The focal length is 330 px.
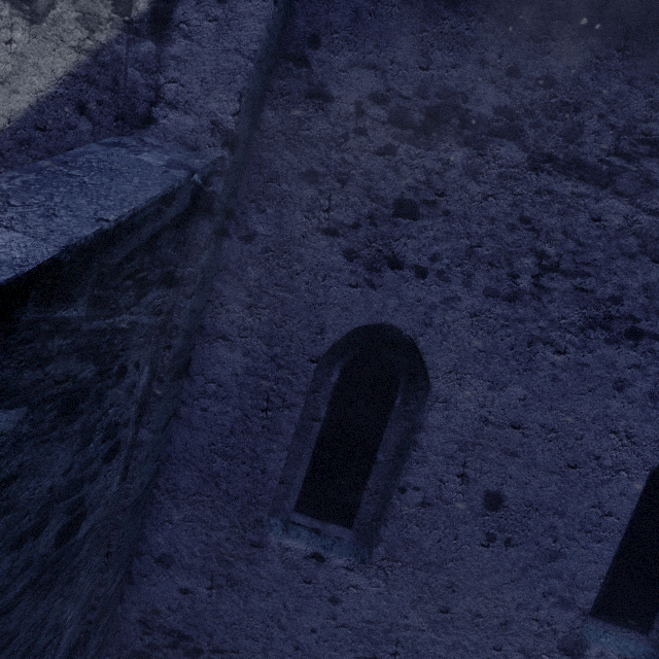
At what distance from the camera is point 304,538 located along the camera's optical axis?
3.04 metres

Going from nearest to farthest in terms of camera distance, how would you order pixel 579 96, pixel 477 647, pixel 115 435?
1. pixel 115 435
2. pixel 579 96
3. pixel 477 647

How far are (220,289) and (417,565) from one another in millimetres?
2981

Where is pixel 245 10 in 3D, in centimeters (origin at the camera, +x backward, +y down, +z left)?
(-231, -224, 59)

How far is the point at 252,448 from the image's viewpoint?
9.61 ft

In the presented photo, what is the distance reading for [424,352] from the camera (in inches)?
109

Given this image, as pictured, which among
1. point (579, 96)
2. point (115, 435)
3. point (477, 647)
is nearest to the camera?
point (115, 435)

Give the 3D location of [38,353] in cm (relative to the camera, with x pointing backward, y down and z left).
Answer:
(-149, 11, 131)

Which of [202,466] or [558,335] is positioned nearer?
[558,335]

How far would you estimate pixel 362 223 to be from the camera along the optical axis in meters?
2.72

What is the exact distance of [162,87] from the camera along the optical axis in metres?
2.38

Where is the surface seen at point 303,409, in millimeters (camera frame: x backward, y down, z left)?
(-3080, 746, 245)

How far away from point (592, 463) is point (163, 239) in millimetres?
3733

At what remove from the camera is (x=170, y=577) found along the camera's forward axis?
3.07 metres

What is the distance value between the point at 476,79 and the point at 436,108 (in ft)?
1.20

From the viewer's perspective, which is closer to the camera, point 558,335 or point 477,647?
point 558,335

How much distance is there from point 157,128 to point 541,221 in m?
3.02

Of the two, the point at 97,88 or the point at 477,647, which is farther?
the point at 477,647

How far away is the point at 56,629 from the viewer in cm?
233

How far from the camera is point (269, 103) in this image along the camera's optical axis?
106 inches

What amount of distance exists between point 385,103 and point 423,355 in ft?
6.77

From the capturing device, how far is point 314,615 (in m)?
3.02

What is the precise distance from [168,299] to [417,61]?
105 inches
